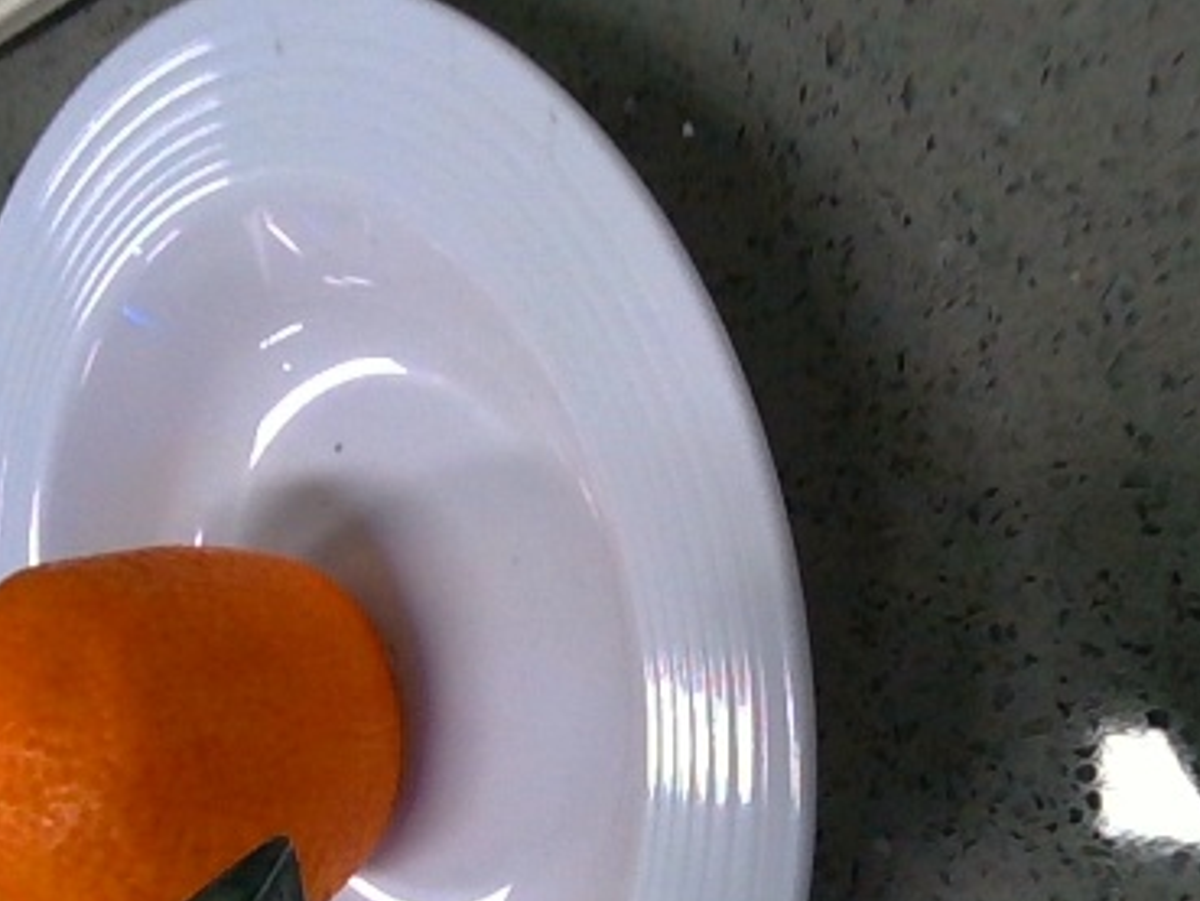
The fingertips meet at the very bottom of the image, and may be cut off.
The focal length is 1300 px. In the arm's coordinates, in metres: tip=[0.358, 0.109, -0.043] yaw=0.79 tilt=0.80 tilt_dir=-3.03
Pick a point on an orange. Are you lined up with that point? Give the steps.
Orange: at (134, 713)
Spot straight below the gripper: (1151, 744)
Error right in the image ≈ -0.125 m
Error up in the image ≈ -0.003 m
Image right, in the arm's axes = (cos(yaw), sin(yaw)) = (cos(0.79), sin(0.79)) = (0.704, 0.710)
Image up, in the arm's axes = (-sin(yaw), cos(yaw)) = (-0.710, 0.704)
Move = error right × image right + error up × image up = -0.125 × (0.704, 0.710) + (-0.003) × (-0.710, 0.704) = (-0.086, -0.091) m
New position = tip + move = (0.358, 0.109) + (-0.086, -0.091) = (0.272, 0.018) m
Distance to move = √((-0.086)² + (-0.091)²) = 0.125 m
Lined up (within 0.02 m)? 0.125 ≥ 0.02, so no
